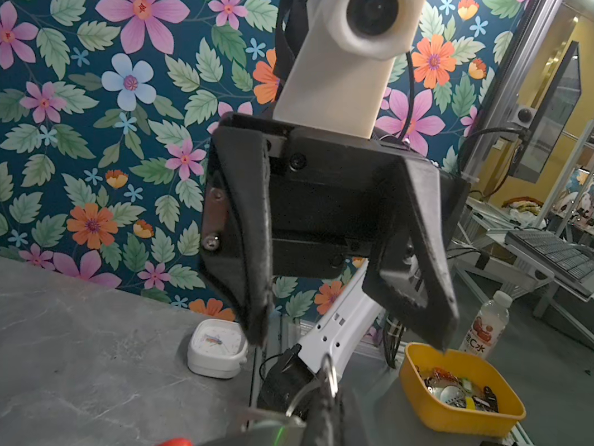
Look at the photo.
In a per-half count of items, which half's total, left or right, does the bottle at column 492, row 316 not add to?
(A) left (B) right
A

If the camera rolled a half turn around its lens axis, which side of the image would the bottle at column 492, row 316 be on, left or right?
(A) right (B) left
B

